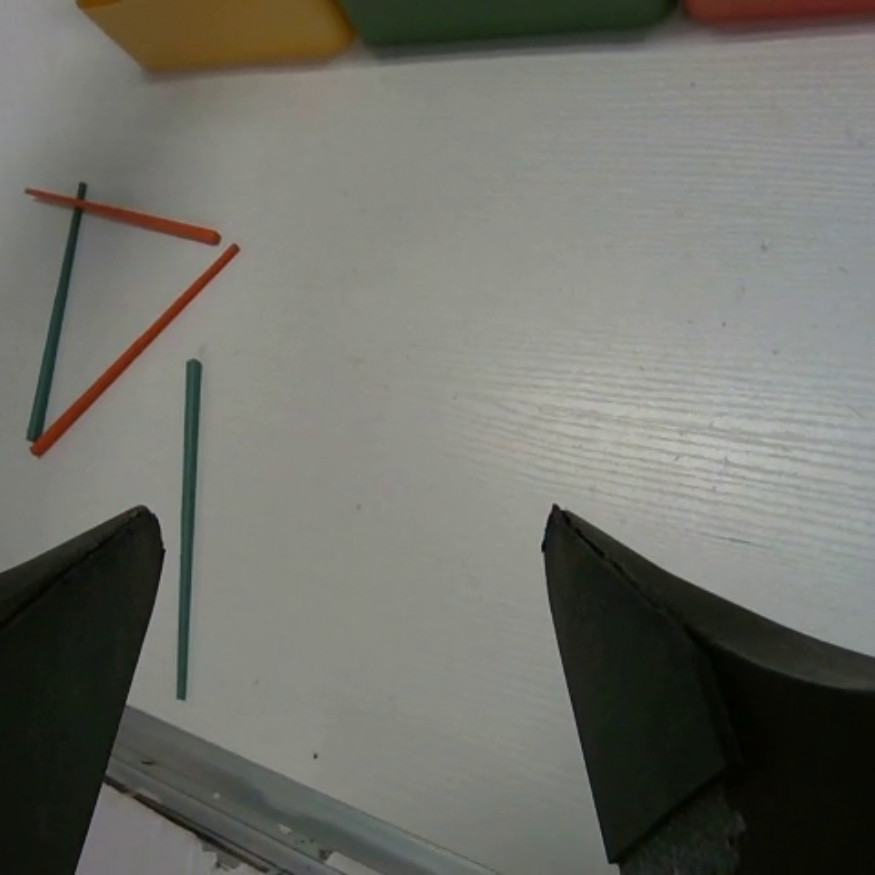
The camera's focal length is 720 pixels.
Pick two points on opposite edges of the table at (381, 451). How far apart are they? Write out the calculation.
Physical size ≈ 40.4 cm
Opposite edges: (373, 814), (390, 60)
Size in the image = sqrt((390 - 373)^2 + (814 - 60)^2) = 754 px
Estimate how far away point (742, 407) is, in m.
0.295
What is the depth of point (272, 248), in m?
0.419
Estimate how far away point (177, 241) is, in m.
0.453
